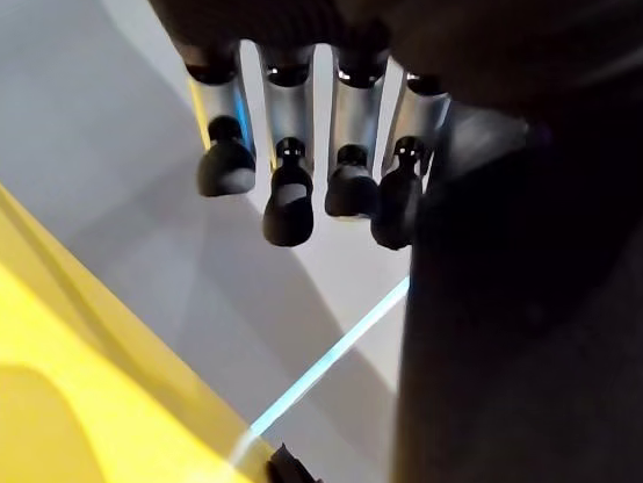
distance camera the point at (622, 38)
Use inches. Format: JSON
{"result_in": 3.5}
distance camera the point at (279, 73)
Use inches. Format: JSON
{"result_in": 4.6}
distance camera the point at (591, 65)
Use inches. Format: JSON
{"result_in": 3.7}
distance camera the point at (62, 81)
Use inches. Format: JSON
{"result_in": 24.3}
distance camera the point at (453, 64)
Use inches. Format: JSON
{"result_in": 2.9}
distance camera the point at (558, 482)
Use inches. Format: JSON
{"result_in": 3.9}
